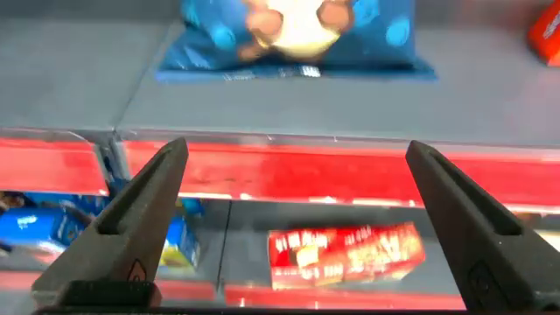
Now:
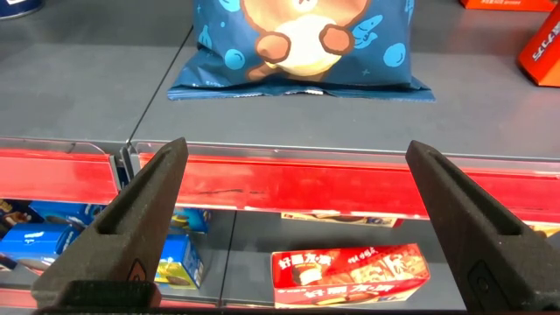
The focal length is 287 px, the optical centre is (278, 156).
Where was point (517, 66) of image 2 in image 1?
[527, 44]
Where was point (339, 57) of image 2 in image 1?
[338, 36]
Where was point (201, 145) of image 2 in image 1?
[193, 133]
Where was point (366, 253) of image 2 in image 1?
[363, 234]
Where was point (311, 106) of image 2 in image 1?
[308, 88]
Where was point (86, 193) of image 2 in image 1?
[69, 183]
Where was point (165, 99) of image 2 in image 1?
[153, 81]
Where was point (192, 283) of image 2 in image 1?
[190, 265]
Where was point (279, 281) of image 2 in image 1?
[276, 262]
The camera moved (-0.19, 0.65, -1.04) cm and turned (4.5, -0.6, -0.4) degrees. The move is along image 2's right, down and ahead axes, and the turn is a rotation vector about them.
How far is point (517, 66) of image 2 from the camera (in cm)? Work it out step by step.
Same point in image 1: (527, 44)
Lens distortion: small
With the camera's turn undone = (527, 44) rotated by (-4.5, 0.6, 0.4) degrees = (526, 70)
Disparity in x = 526 − 517 = 9 px, too small to triangulate
Depth ≈ 26.3 cm
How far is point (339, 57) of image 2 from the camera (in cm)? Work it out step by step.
Same point in image 1: (338, 36)
Lens distortion: small
With the camera's turn undone = (338, 36) rotated by (-4.5, 0.6, 0.4) degrees = (340, 62)
Disparity in y = 62 − 57 = 5 px, too small to triangulate
Depth ≈ 20.8 cm
